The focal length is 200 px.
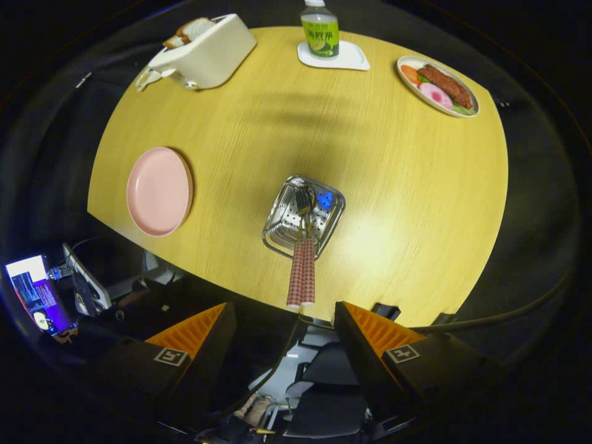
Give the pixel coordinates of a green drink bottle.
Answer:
(320, 30)

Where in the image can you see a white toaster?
(206, 54)

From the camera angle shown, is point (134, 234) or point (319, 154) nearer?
point (319, 154)

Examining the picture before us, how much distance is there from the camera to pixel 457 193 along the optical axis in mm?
265

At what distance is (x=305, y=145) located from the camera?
304 millimetres

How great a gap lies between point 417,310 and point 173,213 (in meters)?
0.53

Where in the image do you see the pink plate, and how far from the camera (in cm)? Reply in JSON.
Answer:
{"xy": [160, 191], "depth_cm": 36.0}

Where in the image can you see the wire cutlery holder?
[304,217]

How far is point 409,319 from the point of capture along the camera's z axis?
0.31 meters

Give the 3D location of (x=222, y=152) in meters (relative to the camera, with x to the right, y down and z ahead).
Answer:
(-0.132, -0.146, 0.331)

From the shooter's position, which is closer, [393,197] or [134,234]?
[393,197]

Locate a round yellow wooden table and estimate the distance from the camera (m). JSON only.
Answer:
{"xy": [393, 203], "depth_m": 0.290}

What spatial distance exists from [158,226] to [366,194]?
1.364 ft

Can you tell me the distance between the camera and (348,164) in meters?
0.29

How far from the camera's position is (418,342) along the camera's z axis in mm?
69

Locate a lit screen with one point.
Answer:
[35, 293]

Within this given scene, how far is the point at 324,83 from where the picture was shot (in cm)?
28.5

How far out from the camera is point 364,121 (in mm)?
280

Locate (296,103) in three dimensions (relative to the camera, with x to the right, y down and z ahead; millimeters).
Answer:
(5, -240, 298)

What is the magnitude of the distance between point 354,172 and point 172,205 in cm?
34.7

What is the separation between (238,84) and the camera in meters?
0.31

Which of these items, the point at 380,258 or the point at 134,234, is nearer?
the point at 380,258

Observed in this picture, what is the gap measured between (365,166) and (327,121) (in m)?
0.10
